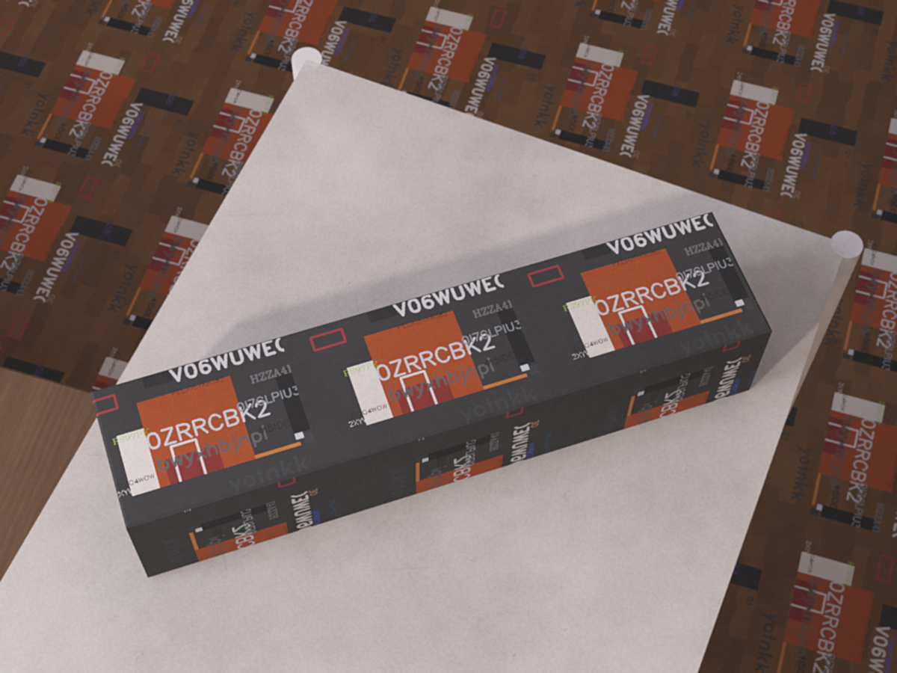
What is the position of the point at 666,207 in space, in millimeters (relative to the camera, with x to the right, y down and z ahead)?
(74, -44, 536)

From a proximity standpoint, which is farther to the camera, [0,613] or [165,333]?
[165,333]

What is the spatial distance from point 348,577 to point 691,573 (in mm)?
102

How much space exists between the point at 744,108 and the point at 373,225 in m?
1.42

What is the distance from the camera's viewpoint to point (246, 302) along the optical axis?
51.7 centimetres

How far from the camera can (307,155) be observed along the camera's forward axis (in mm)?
545

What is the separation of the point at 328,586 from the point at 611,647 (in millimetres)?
85

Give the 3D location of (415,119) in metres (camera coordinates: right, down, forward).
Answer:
(-0.011, -0.076, 0.553)

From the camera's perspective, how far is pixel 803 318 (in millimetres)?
516

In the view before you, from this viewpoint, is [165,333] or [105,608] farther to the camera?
[165,333]

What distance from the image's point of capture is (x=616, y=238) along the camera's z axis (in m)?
0.53

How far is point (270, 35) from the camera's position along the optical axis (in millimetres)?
1930

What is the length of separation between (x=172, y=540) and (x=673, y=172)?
4.750 ft

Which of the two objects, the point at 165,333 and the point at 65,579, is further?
the point at 165,333

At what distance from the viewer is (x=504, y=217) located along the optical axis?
1.752ft

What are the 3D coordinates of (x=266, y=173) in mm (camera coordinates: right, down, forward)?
(-62, -56, 542)

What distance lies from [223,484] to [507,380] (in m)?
0.09

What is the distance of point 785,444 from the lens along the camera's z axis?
5.479 feet

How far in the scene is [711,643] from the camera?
5.132 ft

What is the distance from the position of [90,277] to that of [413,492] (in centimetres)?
134.2

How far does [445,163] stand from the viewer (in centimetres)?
54.4
